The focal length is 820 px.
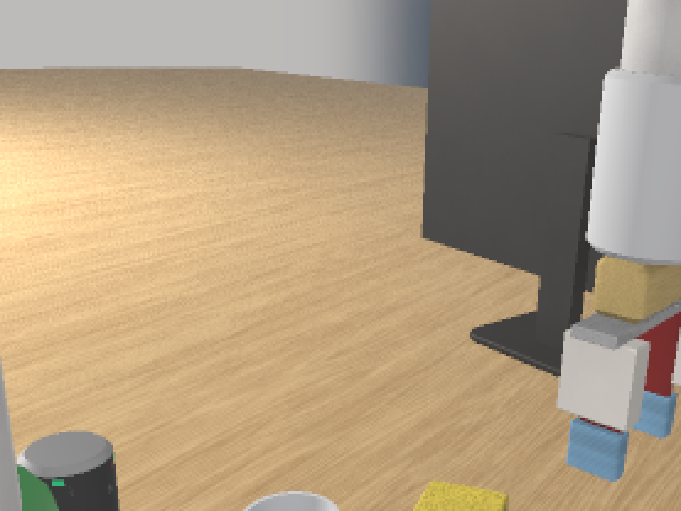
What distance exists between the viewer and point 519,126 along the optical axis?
106.1 centimetres

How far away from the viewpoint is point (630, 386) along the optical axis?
333mm

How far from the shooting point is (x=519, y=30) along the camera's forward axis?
1041 mm

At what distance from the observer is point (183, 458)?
0.782 metres

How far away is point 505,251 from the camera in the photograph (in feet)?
3.651

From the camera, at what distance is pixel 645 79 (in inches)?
12.55
